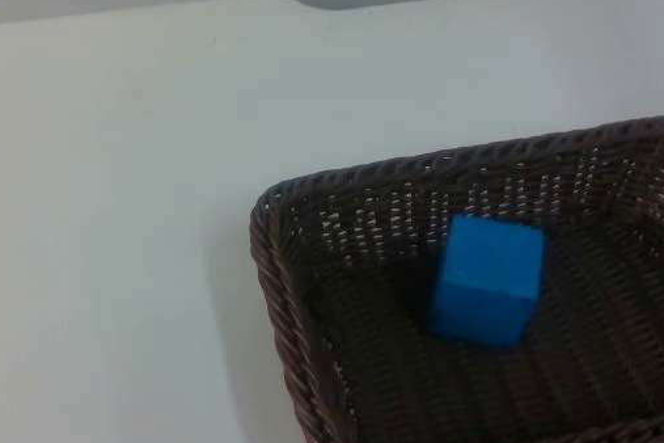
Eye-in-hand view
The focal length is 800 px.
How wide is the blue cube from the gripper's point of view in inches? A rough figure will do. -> Around 2 inches, I'd say.
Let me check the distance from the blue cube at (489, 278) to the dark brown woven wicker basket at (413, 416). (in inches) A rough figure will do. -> About 3 inches, straight-line.
